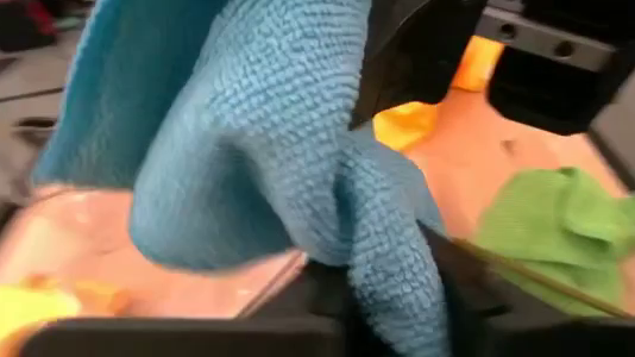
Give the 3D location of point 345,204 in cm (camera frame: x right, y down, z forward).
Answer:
(0.6, 0.5, 8.1)

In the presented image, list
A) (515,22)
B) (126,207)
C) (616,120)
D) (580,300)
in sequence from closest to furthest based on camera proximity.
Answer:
(515,22), (580,300), (126,207), (616,120)

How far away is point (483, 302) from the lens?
0.198 feet

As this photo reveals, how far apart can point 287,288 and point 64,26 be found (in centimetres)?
437.1

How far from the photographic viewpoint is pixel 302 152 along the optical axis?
0.258ft

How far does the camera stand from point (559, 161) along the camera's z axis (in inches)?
16.32

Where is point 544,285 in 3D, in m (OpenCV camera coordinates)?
(0.169, 0.079, 0.274)

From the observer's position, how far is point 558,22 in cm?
12.5

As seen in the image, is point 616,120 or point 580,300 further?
point 616,120

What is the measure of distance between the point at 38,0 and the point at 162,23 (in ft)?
14.52

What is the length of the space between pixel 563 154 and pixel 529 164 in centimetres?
4.2

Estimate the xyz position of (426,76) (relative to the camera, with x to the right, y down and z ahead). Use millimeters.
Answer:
(40, -37, 137)

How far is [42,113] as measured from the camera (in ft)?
8.58

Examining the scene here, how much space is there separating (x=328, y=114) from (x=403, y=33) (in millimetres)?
58

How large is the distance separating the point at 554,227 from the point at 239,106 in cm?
30.0

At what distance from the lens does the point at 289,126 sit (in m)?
0.08

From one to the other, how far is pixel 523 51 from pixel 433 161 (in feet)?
1.06

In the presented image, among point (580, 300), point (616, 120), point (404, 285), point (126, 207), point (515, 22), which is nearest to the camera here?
point (404, 285)

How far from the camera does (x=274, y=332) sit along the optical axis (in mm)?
35

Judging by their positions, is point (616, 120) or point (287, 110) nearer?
point (287, 110)

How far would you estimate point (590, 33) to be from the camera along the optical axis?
4.81 inches

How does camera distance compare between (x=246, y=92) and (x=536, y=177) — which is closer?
(x=246, y=92)

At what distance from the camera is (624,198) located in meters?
0.34
